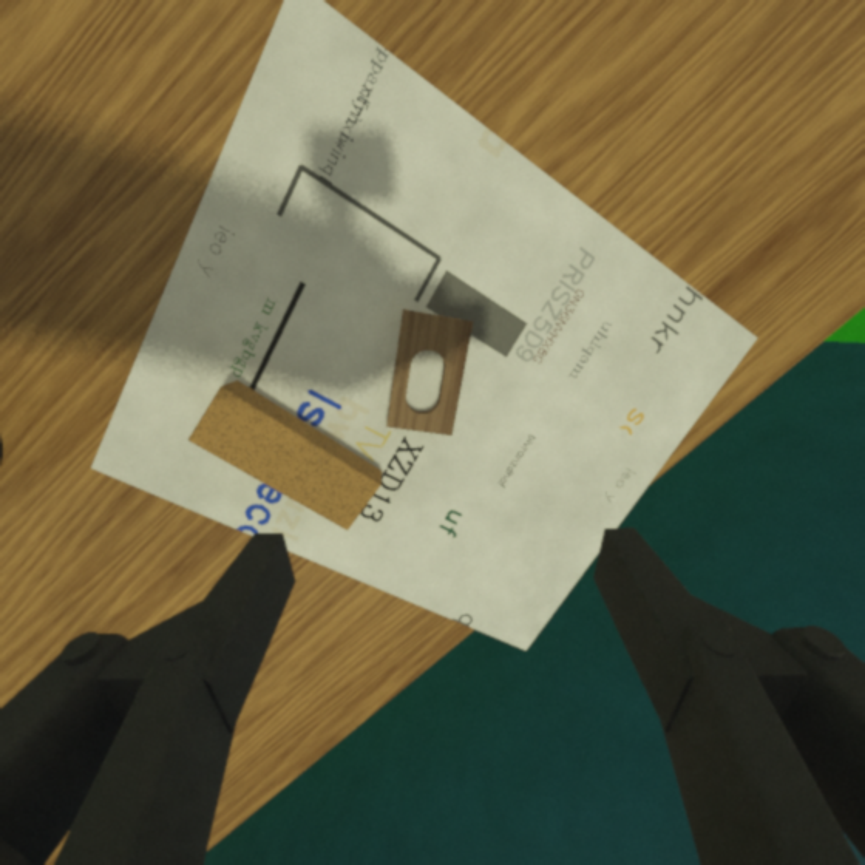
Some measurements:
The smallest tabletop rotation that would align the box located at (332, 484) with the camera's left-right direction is 36°.
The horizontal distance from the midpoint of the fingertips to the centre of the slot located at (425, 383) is 1.8 cm.
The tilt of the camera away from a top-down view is 17°.
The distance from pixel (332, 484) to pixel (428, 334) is 11.5 cm.
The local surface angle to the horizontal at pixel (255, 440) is 0°.
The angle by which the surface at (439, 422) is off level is 0°.
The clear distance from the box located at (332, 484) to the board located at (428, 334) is 3.1 cm.
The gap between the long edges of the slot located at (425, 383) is 2.3 cm.
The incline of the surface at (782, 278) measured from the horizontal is 0°.
